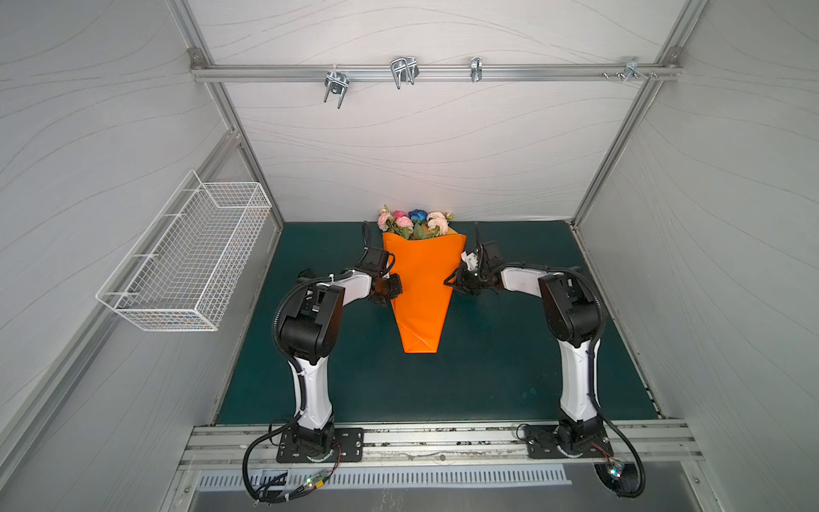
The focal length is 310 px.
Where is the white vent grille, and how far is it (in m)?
(315, 479), 0.694 m
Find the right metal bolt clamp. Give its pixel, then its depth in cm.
(631, 68), 78.4 cm
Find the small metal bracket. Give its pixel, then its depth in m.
(476, 70), 0.804 m
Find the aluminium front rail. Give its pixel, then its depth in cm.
(206, 445), 76.3 cm
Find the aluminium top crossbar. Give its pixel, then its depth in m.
(201, 73), 0.791 m
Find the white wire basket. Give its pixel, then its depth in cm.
(185, 272), 69.6 cm
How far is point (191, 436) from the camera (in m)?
0.765
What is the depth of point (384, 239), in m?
1.121
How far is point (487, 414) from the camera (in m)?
0.802
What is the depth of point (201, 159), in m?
0.826
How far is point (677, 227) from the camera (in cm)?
80.9
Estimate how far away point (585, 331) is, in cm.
58.4
